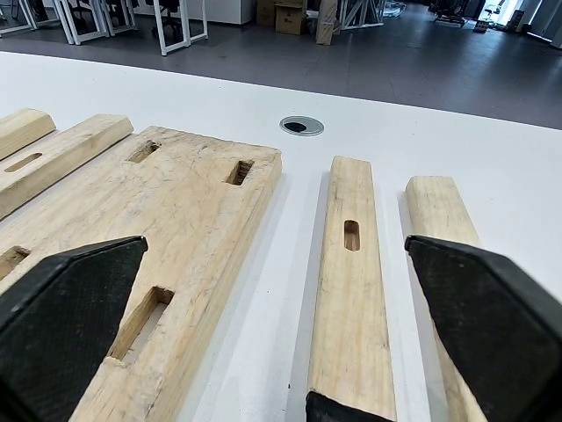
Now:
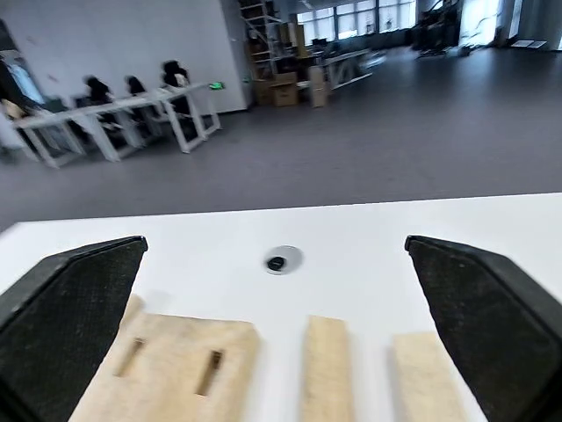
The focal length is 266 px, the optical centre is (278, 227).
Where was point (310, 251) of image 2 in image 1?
[330, 124]
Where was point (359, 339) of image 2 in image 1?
[376, 185]
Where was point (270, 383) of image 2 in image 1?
[290, 200]
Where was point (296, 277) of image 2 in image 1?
[314, 139]
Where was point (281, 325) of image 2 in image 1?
[300, 167]
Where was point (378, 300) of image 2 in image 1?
[394, 164]
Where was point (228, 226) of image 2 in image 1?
[239, 92]
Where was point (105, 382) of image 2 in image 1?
[118, 164]
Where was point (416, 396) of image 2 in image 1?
[435, 210]
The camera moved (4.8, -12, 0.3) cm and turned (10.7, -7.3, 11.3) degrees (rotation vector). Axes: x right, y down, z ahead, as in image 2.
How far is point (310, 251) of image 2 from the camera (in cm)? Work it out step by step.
Match in image 1: (330, 124)
Lens distortion: small
With the camera's turn undone = (330, 124) rotated by (-10.7, 7.3, -11.3) degrees = (346, 165)
Disparity in y = 165 − 251 = -86 px
Pixels from centre = 165 − 227 = -62 px
Depth = (focal length × move down − pixels from centre × move ahead) / disparity = (266 × (-12) − (-62) × 0.3) / (-86) = (-3192 − (-18.6)) / (-86) = -3173.4 / (-86) = 36.9 cm
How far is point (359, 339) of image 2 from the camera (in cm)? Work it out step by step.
Match in image 1: (376, 185)
Lens distortion: small
With the camera's turn undone = (376, 185) rotated by (-10.7, 7.3, -11.3) degrees = (408, 211)
Disparity in y = 211 − 339 = -128 px
Pixels from centre = 211 − 227 = -16 px
Depth = (focal length × move down − pixels from centre × move ahead) / disparity = (266 × (-12) − (-16) × 0.3) / (-128) = (-3192 − (-4.8)) / (-128) = -3187.2 / (-128) = 24.9 cm
